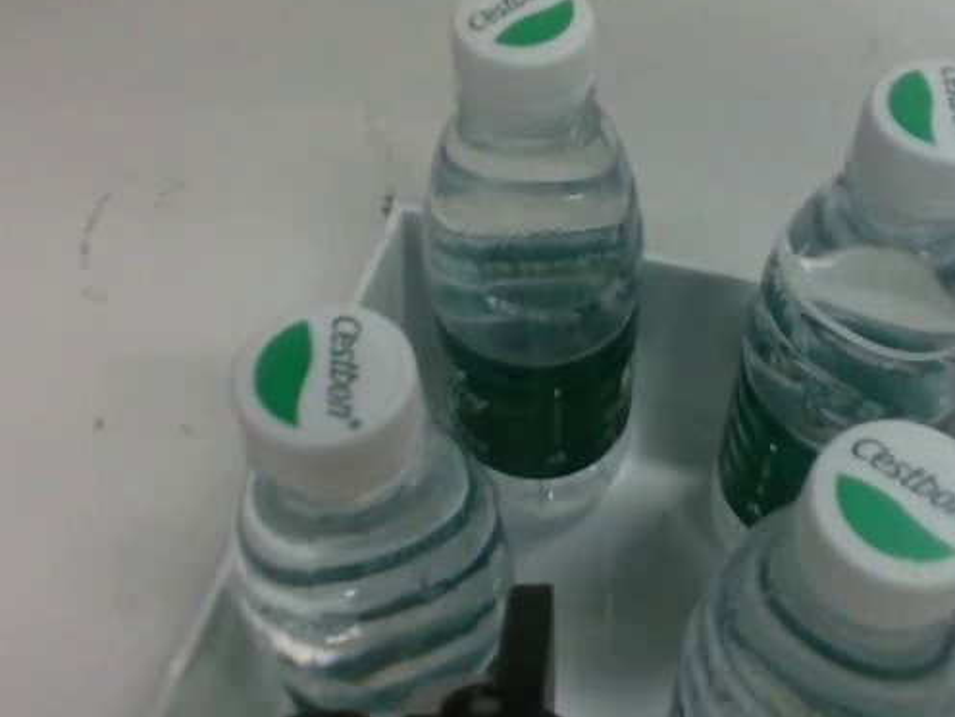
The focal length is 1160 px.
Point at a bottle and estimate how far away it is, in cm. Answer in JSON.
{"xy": [374, 571], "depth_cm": 22.7}
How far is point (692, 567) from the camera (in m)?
0.394
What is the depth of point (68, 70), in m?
0.518
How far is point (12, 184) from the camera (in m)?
0.479
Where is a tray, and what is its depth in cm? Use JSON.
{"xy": [630, 567], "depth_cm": 39.3}
